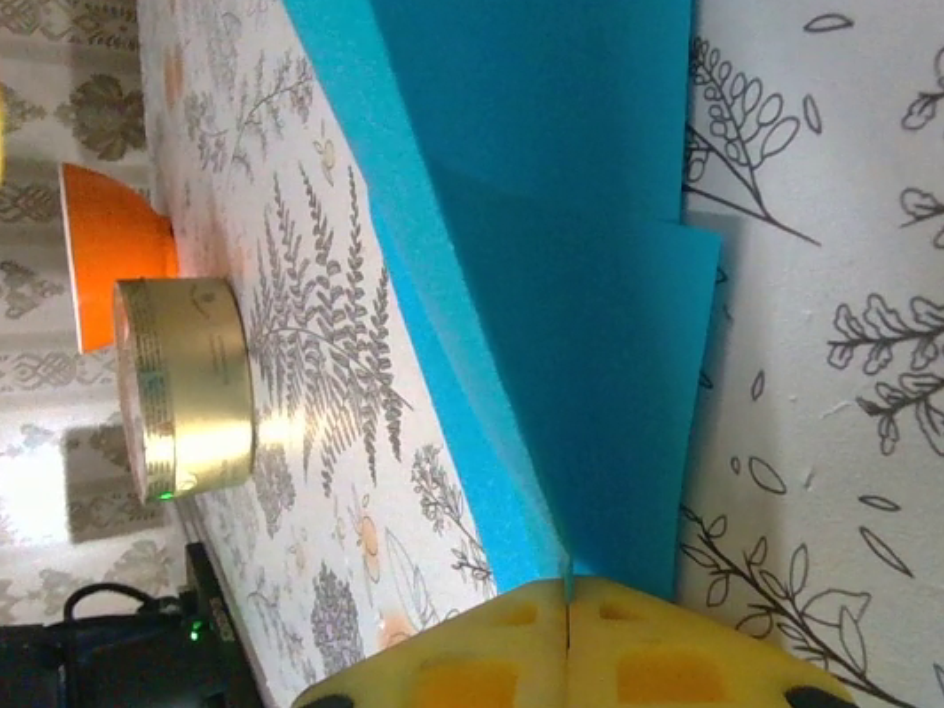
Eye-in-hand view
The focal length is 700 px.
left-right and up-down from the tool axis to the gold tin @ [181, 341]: left by 15.2 centimetres, then down by 4.3 centimetres
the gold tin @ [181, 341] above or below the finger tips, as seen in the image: above
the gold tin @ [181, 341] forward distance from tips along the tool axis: 18.5 centimetres
